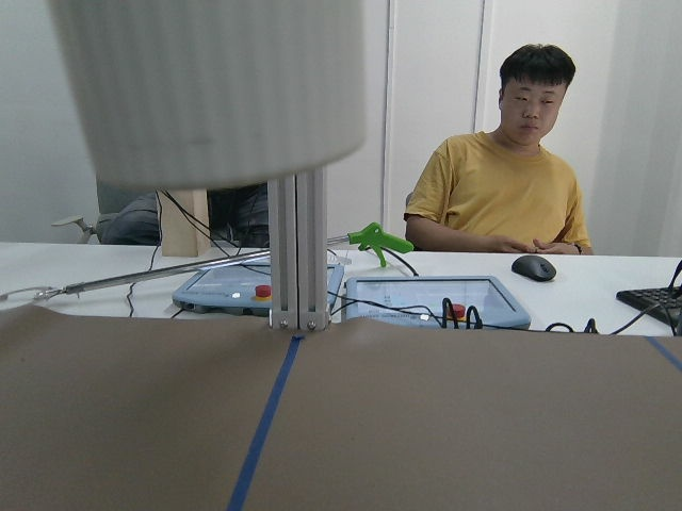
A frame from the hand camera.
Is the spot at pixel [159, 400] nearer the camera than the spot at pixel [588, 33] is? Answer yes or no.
Yes
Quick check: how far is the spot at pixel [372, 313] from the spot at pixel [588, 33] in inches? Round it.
82 in
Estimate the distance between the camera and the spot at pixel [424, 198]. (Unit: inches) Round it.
61 in
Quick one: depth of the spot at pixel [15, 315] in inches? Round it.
24 in
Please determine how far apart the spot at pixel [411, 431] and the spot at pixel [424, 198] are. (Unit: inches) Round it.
47 in
